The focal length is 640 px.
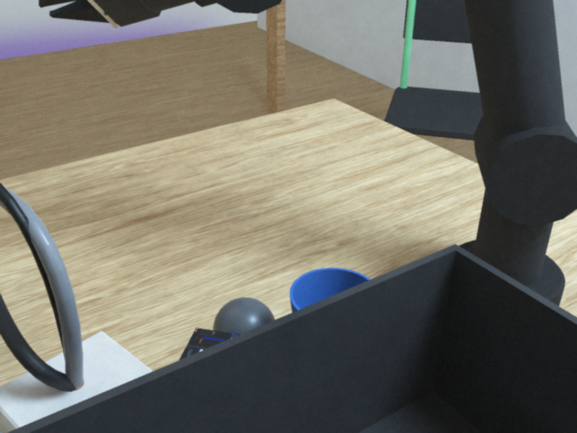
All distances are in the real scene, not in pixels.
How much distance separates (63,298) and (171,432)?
0.12 metres

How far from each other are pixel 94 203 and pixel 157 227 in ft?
0.42

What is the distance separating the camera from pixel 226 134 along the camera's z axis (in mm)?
1208

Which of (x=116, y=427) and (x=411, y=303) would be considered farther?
(x=411, y=303)

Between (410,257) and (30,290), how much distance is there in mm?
484

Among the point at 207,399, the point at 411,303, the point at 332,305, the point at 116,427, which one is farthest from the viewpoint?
the point at 411,303

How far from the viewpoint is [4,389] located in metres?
0.52

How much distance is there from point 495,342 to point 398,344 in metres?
0.08

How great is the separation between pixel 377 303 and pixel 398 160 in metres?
0.63

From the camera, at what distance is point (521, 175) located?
2.135 feet

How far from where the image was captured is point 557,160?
63.8 cm

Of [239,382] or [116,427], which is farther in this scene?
[239,382]

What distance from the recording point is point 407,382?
60.4cm

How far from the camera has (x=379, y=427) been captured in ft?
1.96

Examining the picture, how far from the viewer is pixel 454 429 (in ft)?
1.96

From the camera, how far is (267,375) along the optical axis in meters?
0.48

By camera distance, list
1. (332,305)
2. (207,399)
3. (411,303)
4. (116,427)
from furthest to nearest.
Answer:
(411,303)
(332,305)
(207,399)
(116,427)

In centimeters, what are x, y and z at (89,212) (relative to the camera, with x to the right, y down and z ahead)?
(-29.6, -0.6, 94.8)

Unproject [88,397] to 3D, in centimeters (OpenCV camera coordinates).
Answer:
(-16.2, 14.6, 51.8)

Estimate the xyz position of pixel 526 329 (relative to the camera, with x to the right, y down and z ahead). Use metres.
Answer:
(0.190, 0.090, 0.512)

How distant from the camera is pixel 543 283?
743mm

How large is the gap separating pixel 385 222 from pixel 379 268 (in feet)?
0.39
